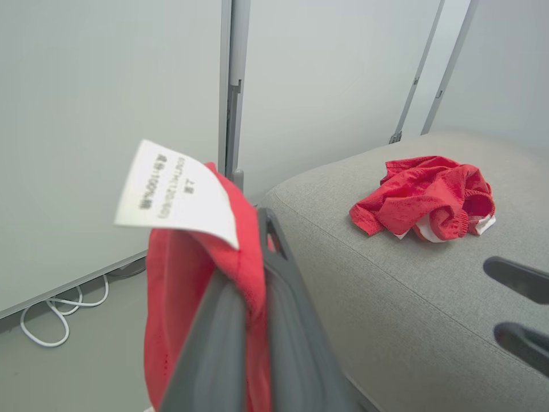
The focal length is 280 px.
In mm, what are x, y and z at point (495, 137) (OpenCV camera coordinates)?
(882, -273, 1108)

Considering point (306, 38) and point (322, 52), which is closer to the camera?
point (306, 38)

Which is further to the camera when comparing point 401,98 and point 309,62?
point 401,98

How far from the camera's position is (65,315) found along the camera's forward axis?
2.065ft

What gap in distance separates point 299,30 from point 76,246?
30.58 inches

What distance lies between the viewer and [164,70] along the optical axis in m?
0.555

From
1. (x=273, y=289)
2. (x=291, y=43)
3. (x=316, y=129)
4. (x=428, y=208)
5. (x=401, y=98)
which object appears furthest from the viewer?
(x=401, y=98)

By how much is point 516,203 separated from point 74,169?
2.886ft

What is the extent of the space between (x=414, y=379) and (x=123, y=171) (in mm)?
642

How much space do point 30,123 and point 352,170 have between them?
627 millimetres

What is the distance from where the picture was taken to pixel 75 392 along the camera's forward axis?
0.508 m

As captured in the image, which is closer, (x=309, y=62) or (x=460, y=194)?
(x=460, y=194)

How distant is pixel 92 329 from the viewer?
0.615 metres

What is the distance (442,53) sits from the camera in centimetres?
122.5

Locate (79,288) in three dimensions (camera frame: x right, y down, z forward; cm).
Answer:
(-49.8, 21.2, 68.6)

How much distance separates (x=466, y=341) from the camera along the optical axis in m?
0.341

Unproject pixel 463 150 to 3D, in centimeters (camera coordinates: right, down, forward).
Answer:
(54.3, -16.0, 80.3)

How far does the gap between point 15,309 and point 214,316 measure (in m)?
0.755

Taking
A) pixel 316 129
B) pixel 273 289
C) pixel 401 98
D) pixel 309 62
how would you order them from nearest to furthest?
1. pixel 273 289
2. pixel 309 62
3. pixel 316 129
4. pixel 401 98

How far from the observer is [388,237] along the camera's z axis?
44.5 centimetres

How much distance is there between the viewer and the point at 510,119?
1.121 m

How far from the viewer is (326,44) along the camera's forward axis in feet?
2.731

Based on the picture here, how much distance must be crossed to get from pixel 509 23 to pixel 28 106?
1.534m
